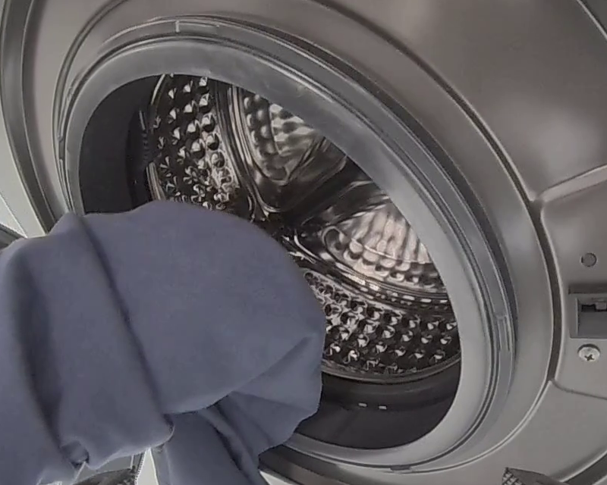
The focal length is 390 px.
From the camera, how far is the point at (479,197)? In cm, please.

12.0 centimeters

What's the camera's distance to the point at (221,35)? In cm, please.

13.2 centimeters

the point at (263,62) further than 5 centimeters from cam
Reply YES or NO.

YES

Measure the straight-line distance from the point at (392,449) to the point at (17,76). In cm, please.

35.8 centimeters

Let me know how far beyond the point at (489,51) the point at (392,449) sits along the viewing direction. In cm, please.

14.0 centimeters

